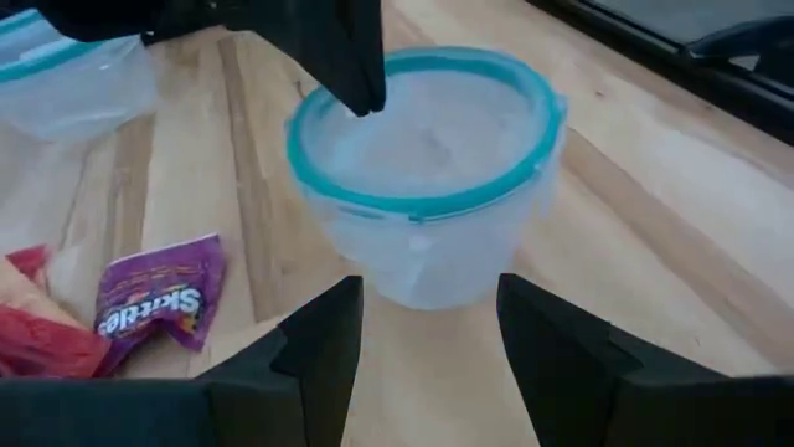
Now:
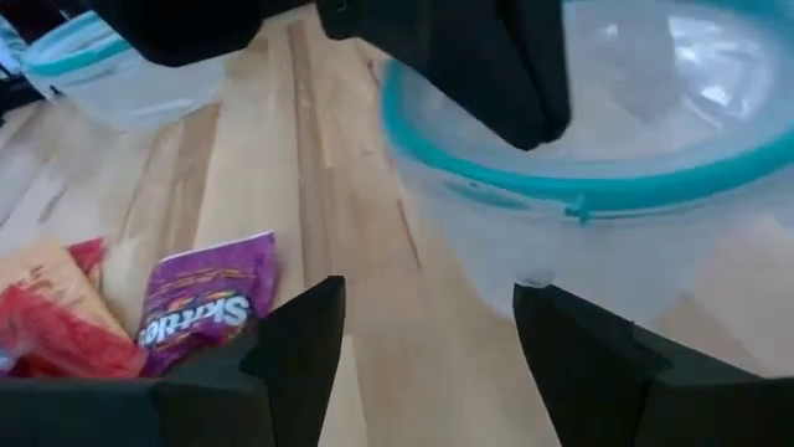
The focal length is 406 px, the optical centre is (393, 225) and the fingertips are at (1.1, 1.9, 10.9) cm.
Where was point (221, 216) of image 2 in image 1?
[164, 222]
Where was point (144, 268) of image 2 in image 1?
[91, 270]
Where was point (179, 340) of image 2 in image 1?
[140, 327]
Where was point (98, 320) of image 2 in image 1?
[54, 317]
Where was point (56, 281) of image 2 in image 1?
[3, 286]
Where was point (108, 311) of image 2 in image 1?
[60, 308]
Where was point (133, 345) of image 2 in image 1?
[94, 335]
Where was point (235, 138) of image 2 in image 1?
[172, 149]
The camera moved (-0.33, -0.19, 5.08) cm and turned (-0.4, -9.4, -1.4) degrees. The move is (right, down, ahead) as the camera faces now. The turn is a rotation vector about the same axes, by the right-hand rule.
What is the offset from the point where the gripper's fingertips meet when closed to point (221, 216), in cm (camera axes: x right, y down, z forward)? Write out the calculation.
In image 1: (164, 222)
Lens distortion: small
Corrected for the turn = (164, 222) rotated by (0.4, 9.4, 1.4) degrees = (245, 215)
Parallax in x = 245 − 221 = 24 px
Pixels from centre = 245 − 393 = -148 px
Depth = (focal length × move right − pixels from centre × move ahead) ÷ parallax = (406 × (-0.33) − (-148) × 5.08) ÷ 24 = (-133.98 − (-751.84)) ÷ 24 = 617.86 ÷ 24 = 25.7 cm
Right of the camera = (x − centre x) × depth ÷ focal length = (221 − 393) × 25.7 ÷ 406 = -10.9 cm
Down from the camera = (y − centre y) × depth ÷ focal length = (216 − 225) × 25.7 ÷ 406 = -0.6 cm
From the fingertips = (right, down, depth) − fingertips = (-10.9, -0.6, 25.7) − (1.1, 1.9, 10.9) = (-12.0, -2.5, 14.8) cm
Is that point where the fingertips would close? no
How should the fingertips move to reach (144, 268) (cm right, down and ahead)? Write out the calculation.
In image 1: (91, 270)
Lens distortion: small
Corrected for the turn = (91, 270) rotated by (0.4, 9.4, 1.4) degrees = (183, 257)
Parallax in x = 183 − 144 = 39 px
Pixels from centre = 183 − 393 = -210 px
Depth = (focal length × move right − pixels from centre × move ahead) ÷ parallax = (406 × (-0.33) − (-210) × 5.08) ÷ 39 = (-133.98 − (-1066.8)) ÷ 39 = 932.82 ÷ 39 = 23.9 cm
Right of the camera ≈ -14.8 cm
Down from the camera ≈ 2.6 cm
From the fingertips = (right, down, depth) − fingertips = (-14.8, 2.6, 23.9) − (1.1, 1.9, 10.9) = (-15.9, 0.7, 13.0) cm
Is that point where the fingertips would close? no
